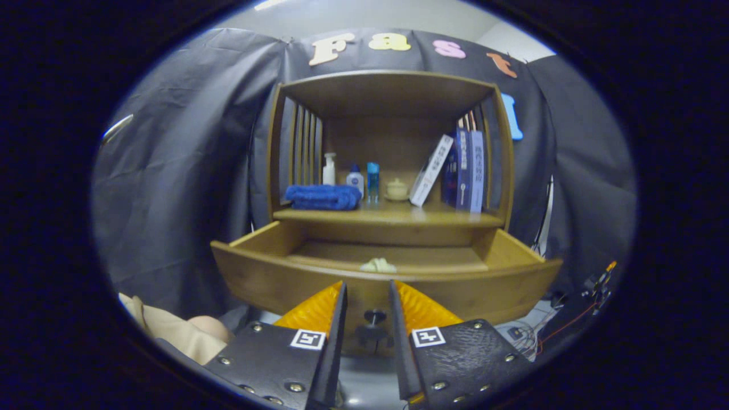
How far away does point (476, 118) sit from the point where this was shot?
about 0.411 m
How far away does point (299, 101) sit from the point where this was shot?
about 0.446 m
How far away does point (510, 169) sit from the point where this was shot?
about 0.299 m
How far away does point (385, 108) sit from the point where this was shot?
about 0.534 m
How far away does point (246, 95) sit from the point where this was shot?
about 0.549 m
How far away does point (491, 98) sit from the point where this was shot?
about 0.293 m
